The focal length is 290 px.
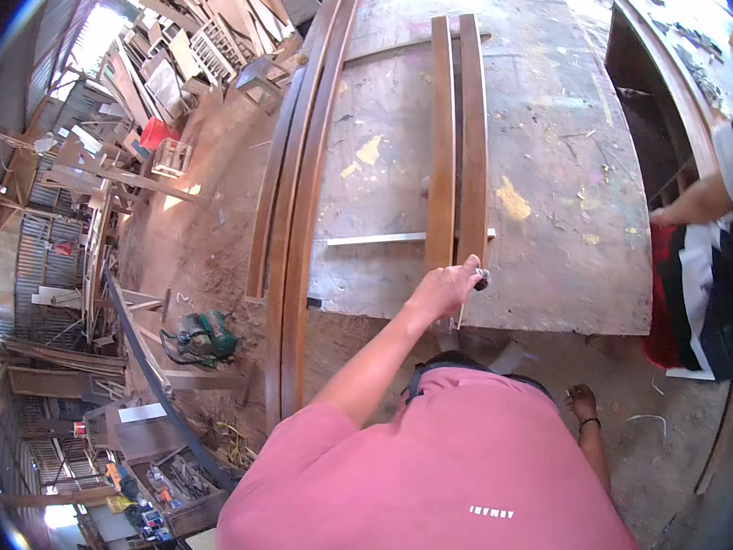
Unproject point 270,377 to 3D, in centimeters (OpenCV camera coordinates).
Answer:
(-29.3, 30.5, 79.7)

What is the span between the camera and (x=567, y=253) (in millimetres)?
537

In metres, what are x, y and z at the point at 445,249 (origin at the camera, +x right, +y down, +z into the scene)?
(0.175, -0.057, 0.625)

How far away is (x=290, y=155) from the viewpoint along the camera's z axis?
2.845 ft

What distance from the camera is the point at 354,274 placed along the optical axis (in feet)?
2.515

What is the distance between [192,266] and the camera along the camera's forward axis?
2442mm

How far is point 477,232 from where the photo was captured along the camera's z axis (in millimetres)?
601

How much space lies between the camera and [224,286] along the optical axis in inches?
83.78

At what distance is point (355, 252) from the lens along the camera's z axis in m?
0.778

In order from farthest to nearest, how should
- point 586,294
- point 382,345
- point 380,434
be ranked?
point 586,294, point 382,345, point 380,434

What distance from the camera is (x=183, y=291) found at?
2501 millimetres

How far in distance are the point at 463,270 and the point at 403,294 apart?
0.229 metres

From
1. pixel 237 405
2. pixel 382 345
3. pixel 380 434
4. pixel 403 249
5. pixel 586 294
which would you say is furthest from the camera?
pixel 237 405

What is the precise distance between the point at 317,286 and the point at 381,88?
0.671 metres

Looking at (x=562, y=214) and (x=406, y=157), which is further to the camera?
(x=406, y=157)

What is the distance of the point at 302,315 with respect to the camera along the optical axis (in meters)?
0.782

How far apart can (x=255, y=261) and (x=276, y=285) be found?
13.5 cm

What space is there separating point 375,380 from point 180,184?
3.800m

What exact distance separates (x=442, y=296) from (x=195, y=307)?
8.240 ft

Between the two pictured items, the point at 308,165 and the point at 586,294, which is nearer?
the point at 586,294

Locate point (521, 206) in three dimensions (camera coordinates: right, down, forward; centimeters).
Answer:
(36.1, -16.3, 59.3)

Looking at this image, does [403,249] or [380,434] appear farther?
[403,249]

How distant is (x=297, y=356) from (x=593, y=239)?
0.818m
